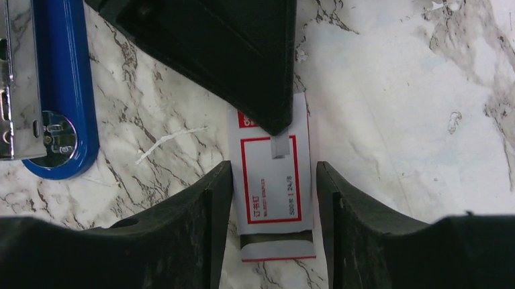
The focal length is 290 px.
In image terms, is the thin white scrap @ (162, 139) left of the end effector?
yes
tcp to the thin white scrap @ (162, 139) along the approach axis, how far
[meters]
0.013 m
